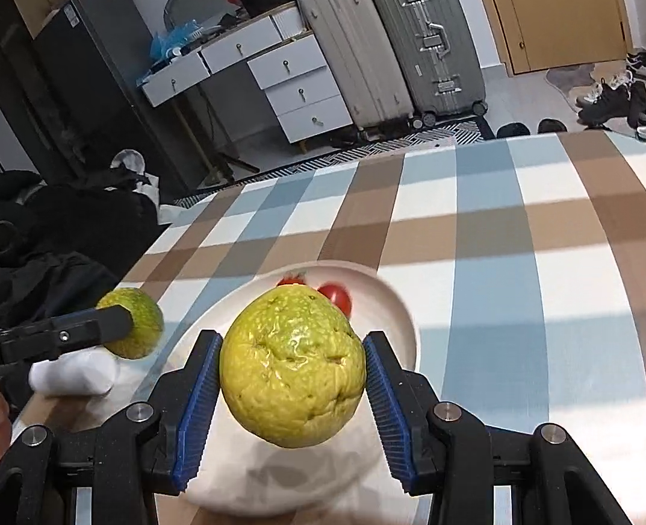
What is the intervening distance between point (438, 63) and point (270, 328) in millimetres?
1751

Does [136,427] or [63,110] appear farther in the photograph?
[63,110]

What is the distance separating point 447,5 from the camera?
1.28 m

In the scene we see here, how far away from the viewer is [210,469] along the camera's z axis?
21.7 cm

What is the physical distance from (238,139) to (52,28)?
60.42 inches

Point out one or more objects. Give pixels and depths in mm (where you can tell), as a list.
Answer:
- tomatoes [338,297]
- bumpy yellow-green guava [293,368]: 99 mm

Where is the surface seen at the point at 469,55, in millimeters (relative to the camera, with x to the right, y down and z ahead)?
(695, -939, 1416)

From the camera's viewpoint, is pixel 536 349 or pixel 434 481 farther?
pixel 536 349

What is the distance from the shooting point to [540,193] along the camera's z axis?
0.31m

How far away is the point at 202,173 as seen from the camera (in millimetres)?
2317

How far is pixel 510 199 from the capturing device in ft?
1.05

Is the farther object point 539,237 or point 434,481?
point 539,237

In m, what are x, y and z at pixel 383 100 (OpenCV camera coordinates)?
(0.306, -0.785, 1.677)

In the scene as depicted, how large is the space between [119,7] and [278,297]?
102.93 inches

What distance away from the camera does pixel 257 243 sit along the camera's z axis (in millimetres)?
444

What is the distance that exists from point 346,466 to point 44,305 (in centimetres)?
71.3

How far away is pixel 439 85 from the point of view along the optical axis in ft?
5.09

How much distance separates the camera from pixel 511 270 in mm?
260
